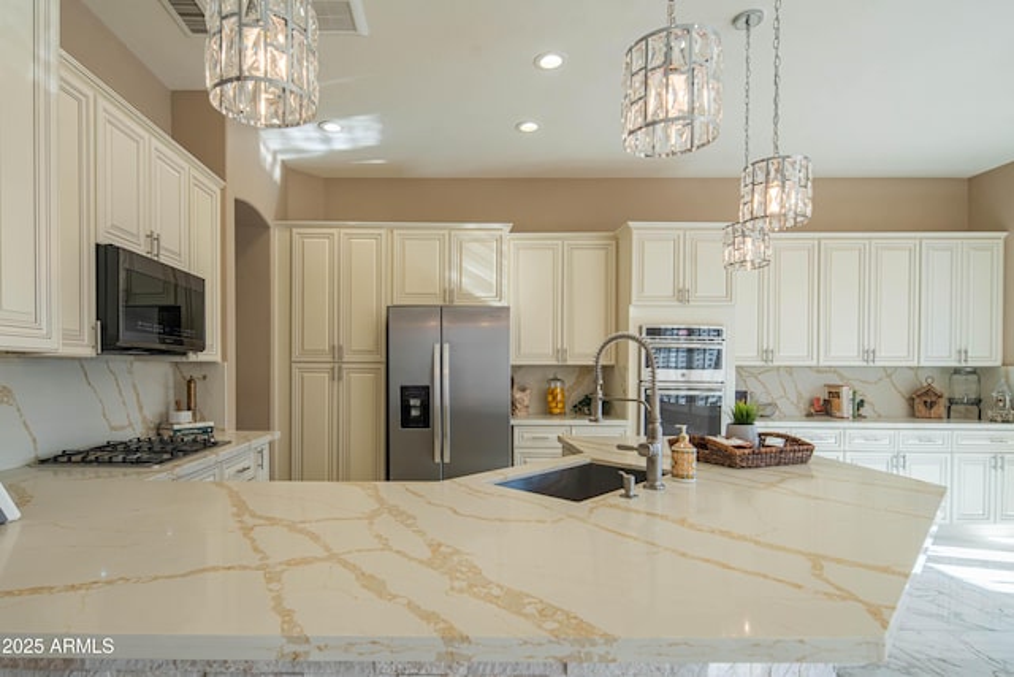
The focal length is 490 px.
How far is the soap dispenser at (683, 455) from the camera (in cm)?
162.1
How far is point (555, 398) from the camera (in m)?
4.258
